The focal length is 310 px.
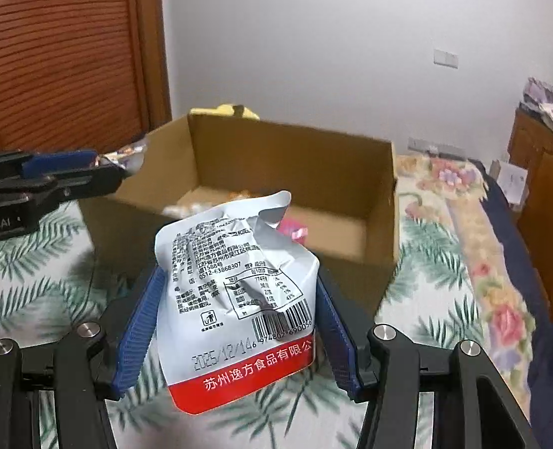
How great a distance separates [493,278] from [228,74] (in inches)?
78.52

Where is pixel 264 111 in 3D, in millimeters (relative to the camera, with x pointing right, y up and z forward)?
(-70, 794, 2075)

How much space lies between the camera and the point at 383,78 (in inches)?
67.63

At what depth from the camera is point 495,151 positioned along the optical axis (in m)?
1.743

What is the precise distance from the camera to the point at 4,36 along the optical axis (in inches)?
18.02

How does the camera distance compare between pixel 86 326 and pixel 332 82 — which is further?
pixel 332 82

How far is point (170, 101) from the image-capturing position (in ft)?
7.239

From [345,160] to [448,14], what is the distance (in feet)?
5.869

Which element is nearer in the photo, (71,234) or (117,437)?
(117,437)

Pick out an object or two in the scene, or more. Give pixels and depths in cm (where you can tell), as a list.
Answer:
- red bottom band (242,379)
- slatted wooden door (44,35): 58.7 cm

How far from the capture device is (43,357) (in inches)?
2.39

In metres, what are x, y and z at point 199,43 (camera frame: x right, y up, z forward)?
(-0.522, 1.284, 1.870)

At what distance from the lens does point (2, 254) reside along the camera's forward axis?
0.320m

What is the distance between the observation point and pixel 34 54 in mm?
582

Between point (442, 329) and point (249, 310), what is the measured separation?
11.15 inches

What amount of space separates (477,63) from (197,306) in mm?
2157

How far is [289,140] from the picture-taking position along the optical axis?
16.19 inches

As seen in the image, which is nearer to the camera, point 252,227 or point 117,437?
point 252,227
